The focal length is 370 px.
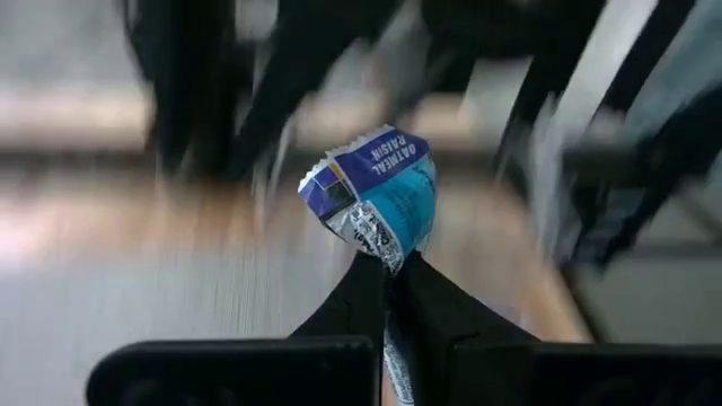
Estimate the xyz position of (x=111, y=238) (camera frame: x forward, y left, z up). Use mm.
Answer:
(347, 242, -31)

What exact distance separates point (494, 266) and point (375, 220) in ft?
0.977

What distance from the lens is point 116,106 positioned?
491 mm

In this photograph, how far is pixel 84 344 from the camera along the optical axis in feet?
0.907

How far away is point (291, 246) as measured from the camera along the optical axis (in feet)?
1.164

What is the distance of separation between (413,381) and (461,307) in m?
0.024

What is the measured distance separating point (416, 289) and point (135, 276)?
32.4cm

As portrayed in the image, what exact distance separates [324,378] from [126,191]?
17.31 inches

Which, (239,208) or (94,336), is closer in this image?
(94,336)

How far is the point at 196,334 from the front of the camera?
288 mm

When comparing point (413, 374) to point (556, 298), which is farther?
point (556, 298)

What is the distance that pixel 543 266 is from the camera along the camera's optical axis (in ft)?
1.187

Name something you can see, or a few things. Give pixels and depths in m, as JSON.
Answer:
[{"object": "wrapper", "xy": [388, 262], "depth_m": 0.092}]

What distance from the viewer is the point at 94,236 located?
13.66 inches

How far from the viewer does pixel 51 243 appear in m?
0.338

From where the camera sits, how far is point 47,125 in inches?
17.82

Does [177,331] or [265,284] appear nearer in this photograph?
[177,331]

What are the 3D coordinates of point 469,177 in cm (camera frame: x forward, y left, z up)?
(44.6, -13.0, 3.5)
